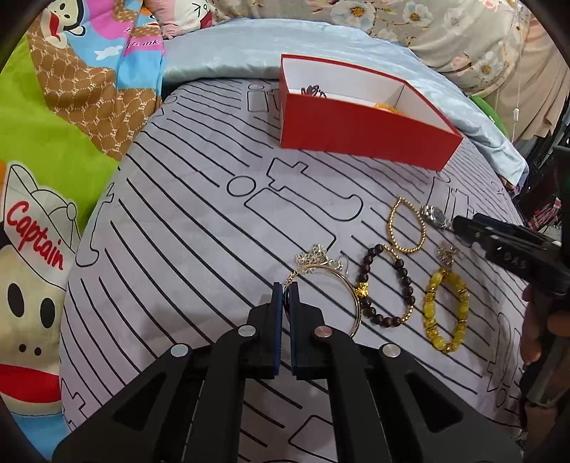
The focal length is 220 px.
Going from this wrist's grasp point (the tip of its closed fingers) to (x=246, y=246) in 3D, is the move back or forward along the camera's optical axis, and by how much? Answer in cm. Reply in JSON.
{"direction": "forward", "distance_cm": 2.9}

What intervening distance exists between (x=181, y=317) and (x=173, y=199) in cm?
10.0

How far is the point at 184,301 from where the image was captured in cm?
13.3

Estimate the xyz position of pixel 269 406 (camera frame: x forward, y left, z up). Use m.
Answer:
(0.105, 0.010, -0.110)

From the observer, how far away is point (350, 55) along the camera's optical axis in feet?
1.379

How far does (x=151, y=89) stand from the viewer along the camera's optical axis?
26.5 centimetres

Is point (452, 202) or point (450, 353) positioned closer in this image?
point (450, 353)

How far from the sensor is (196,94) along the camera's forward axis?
27.9 cm

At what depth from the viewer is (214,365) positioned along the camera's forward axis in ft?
0.173

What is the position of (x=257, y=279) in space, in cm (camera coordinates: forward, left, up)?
(14.9, 1.9, -3.3)

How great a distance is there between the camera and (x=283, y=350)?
12.6 cm

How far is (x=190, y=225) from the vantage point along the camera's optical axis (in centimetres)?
16.2

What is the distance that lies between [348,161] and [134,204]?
220 mm

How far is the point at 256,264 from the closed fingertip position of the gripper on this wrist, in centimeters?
3.3

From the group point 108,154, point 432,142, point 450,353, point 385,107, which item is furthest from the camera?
point 385,107

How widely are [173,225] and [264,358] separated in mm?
136

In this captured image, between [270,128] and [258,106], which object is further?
[258,106]

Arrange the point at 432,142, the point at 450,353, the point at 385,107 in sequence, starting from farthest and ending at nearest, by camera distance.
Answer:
the point at 385,107 > the point at 432,142 > the point at 450,353

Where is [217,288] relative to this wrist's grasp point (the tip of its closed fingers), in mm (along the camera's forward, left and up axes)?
(10, 46, -4)

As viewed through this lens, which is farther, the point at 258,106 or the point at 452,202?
the point at 258,106

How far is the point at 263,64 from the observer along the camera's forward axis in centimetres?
29.6

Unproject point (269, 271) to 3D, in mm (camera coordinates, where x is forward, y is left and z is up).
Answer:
(152, 11, -28)

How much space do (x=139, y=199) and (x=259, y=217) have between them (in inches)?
4.51

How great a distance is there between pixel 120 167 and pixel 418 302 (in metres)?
0.325

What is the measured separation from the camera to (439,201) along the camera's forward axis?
0.212m

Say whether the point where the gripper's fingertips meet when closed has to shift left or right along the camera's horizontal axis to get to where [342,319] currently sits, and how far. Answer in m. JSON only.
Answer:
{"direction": "right", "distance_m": 0.041}

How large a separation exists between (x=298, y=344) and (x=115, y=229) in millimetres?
176
